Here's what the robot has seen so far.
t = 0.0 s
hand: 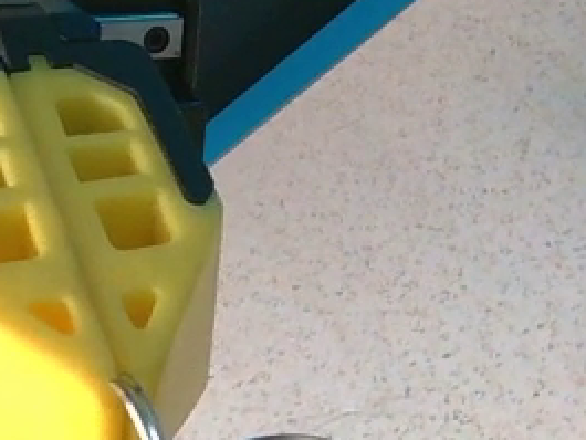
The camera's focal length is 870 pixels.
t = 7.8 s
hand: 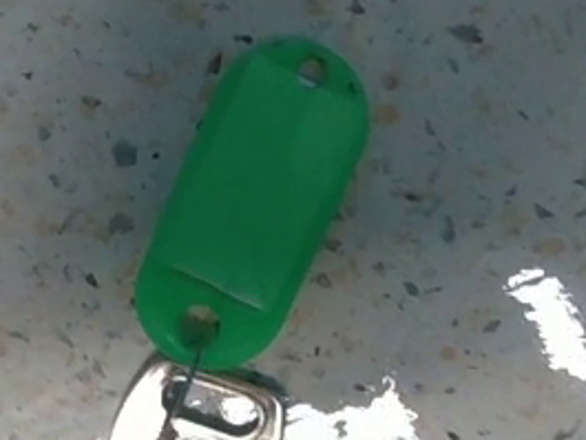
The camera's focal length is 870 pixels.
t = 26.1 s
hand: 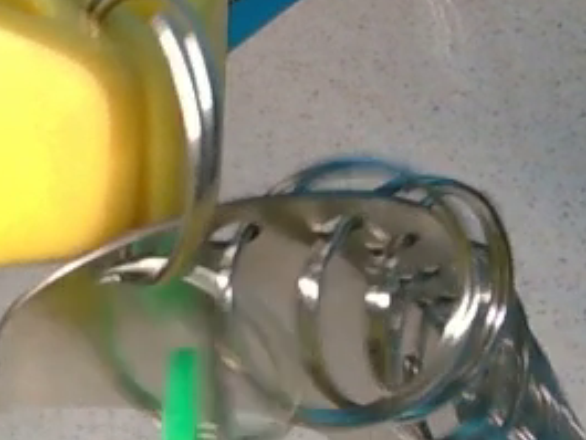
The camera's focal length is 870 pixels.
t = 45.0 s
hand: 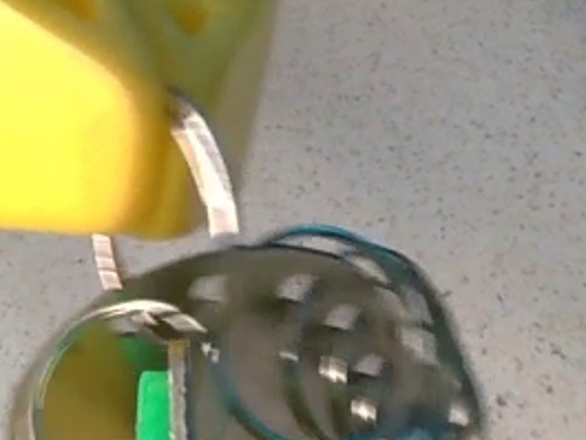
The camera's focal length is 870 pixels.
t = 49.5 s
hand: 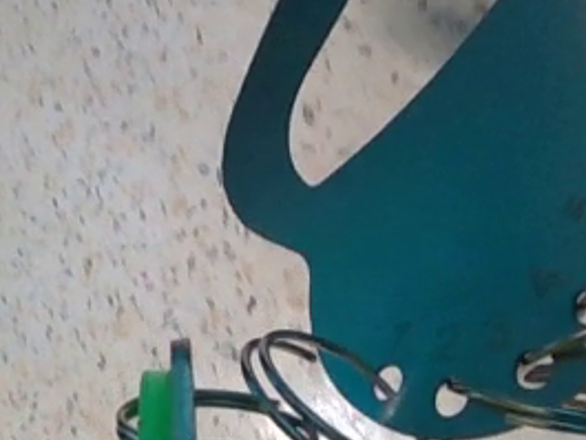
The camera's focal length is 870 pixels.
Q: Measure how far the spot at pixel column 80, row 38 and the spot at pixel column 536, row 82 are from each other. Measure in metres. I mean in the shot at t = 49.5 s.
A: ~0.133 meters
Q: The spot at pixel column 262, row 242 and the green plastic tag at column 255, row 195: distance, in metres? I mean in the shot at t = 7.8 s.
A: ~0.007 meters
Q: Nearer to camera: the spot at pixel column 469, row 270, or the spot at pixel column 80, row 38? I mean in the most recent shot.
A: the spot at pixel column 469, row 270
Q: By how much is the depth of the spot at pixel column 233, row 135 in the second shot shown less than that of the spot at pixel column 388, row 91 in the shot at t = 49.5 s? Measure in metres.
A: 0.050 meters
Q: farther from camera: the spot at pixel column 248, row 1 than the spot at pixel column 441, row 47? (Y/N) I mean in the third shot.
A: Y
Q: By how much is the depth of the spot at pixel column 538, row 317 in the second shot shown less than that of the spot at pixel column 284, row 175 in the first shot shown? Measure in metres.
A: 0.525 meters
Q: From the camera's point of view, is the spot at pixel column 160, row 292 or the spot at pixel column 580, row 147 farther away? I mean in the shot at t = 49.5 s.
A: the spot at pixel column 160, row 292
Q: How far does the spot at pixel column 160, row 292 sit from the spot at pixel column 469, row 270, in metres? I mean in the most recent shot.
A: ~0.084 meters
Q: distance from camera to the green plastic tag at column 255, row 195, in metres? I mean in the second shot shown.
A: ~0.118 meters
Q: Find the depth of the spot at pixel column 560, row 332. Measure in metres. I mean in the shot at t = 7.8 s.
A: ~0.130 meters
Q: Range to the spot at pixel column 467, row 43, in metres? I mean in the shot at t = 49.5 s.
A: ~0.151 meters
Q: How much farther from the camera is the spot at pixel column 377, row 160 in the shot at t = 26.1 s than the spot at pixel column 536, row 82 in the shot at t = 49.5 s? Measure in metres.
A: 0.446 meters
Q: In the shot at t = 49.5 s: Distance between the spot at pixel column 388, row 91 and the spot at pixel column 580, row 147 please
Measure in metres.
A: ~0.041 meters
